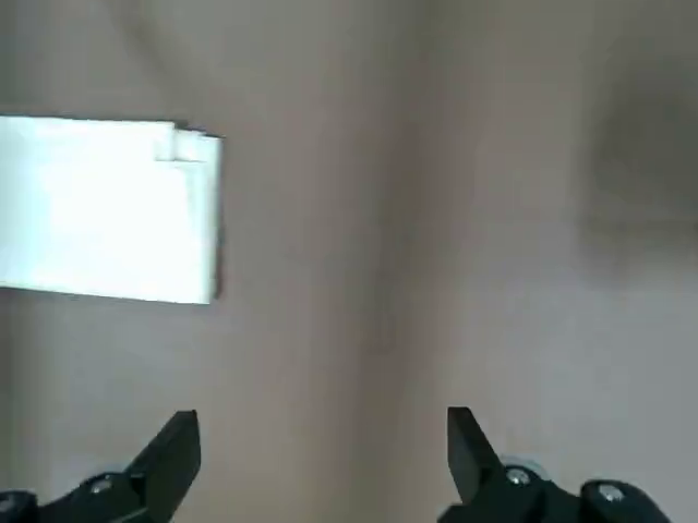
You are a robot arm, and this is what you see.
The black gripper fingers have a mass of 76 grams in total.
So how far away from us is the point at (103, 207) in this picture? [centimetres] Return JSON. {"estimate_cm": 62.9}
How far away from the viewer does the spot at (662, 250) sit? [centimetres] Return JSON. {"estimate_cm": 59.0}
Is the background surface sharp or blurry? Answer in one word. Blurry
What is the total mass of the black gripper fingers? The black gripper fingers have a total mass of 76 grams.
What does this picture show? Two black gripper fingers reach in from the bottom edge in front of a plain beige-grey surface, with a bright white rectangular shape at the left.
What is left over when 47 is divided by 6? Dividing 47 by 6 leaves a remainder of 5.
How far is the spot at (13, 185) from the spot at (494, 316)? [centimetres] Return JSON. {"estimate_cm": 74.4}
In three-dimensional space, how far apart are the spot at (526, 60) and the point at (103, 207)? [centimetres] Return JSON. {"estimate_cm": 64.5}
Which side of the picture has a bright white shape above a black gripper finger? The left side
